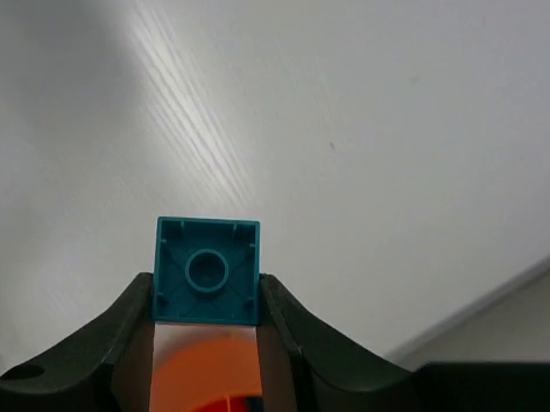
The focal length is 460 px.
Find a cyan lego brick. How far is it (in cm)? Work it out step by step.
Location: (204, 256)
Edge pixels: (204, 323), (209, 219)
Apparent span = √((209 - 204)² + (323 - 219)²) = 104 px
Physical span ≈ 3.2 cm
Depth = focal length × physical span / apparent span = 460 × 3.2 / 104 = 14.2 cm
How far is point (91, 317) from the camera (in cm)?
41.6
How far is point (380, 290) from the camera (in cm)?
47.6
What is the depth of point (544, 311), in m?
0.526
